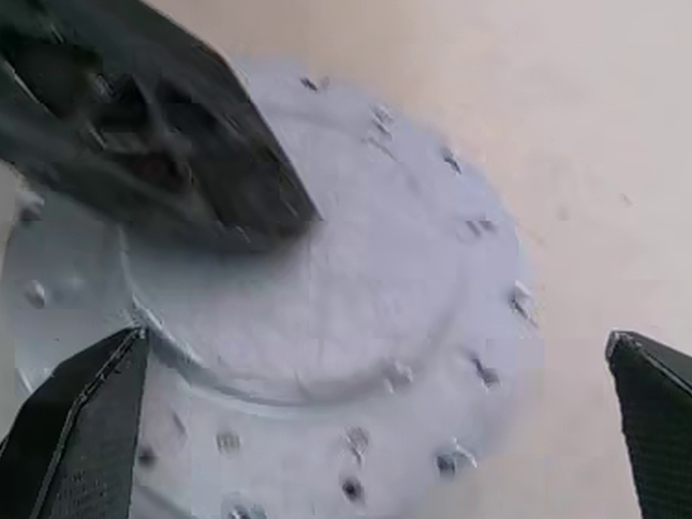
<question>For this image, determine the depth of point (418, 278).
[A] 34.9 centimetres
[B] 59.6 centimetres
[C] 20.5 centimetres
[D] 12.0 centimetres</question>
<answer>[D]</answer>
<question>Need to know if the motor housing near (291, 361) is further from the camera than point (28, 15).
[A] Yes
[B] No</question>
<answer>[A]</answer>
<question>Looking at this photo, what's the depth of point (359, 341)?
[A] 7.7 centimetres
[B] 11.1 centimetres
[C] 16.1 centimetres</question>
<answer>[B]</answer>
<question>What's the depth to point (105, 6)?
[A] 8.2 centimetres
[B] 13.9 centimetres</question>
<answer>[A]</answer>
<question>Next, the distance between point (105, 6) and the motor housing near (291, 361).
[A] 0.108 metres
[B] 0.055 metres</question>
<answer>[B]</answer>
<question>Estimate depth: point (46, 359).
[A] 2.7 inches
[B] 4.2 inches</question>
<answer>[B]</answer>
